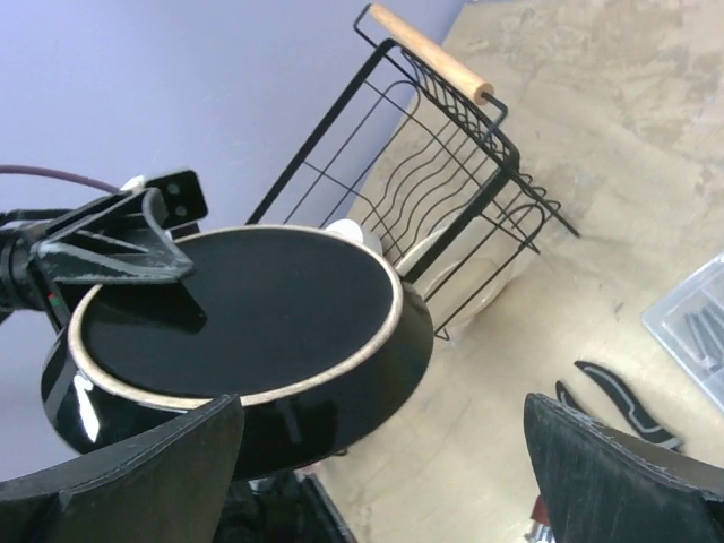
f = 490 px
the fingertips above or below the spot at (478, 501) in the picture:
above
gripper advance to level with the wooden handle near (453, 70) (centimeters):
32
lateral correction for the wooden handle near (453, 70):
right
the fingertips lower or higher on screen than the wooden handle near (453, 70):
lower
